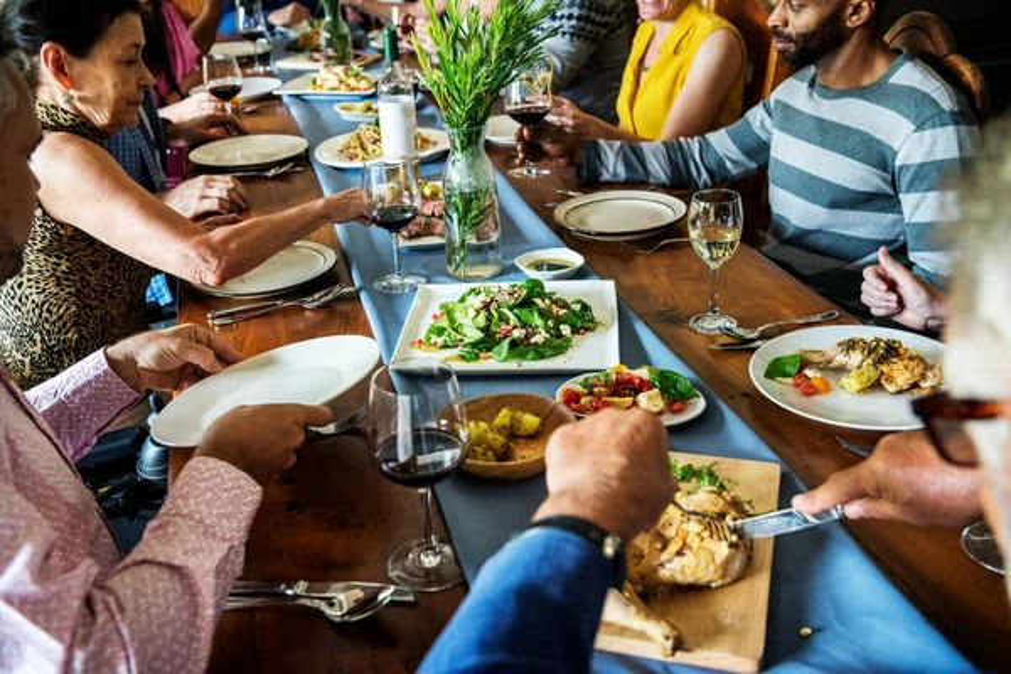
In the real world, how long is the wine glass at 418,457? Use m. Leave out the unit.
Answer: 0.21
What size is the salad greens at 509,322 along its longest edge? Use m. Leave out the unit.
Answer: 0.21
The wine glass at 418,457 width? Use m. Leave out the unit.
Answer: 0.08
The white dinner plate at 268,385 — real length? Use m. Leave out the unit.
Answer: 0.27
